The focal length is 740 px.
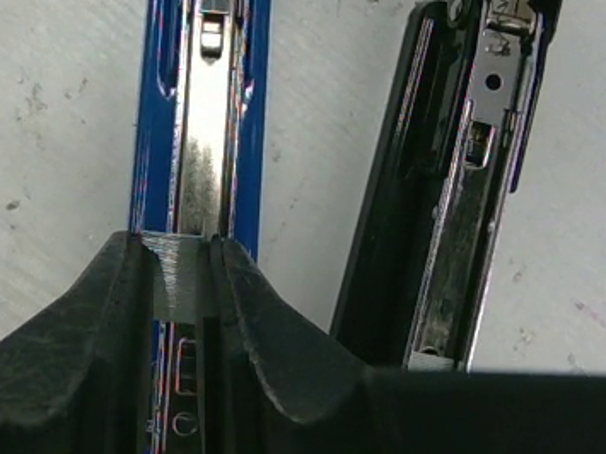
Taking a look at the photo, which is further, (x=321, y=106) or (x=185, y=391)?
(x=321, y=106)

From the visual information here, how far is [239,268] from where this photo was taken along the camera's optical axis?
12.2 cm

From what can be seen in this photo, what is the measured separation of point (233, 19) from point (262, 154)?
0.039 meters

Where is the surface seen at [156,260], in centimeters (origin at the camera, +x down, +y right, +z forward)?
(0.7, -3.0, 14.8)

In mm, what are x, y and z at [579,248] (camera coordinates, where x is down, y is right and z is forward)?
(5, 77, 224)

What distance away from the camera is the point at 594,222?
0.224m

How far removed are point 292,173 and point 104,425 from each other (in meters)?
0.137

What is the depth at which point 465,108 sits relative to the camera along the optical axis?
0.185m

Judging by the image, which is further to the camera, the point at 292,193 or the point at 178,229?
the point at 292,193

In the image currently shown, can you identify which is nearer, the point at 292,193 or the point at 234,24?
the point at 234,24

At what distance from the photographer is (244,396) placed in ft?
0.249

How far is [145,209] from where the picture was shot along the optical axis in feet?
0.587

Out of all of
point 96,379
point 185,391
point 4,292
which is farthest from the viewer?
point 4,292

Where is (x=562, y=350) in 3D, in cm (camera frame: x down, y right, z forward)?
(3.4, 7.2, 22.6)

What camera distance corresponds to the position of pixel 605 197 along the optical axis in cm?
22.4

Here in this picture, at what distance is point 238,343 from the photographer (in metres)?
0.091

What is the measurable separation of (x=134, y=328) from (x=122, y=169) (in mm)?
93

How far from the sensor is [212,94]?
17.2cm

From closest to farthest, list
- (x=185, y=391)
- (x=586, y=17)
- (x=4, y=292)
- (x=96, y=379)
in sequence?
(x=96, y=379), (x=185, y=391), (x=4, y=292), (x=586, y=17)

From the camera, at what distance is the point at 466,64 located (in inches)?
7.18

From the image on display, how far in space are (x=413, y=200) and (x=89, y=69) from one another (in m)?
0.092

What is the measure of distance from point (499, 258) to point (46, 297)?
126 mm

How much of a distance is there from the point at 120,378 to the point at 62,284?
11.7 centimetres
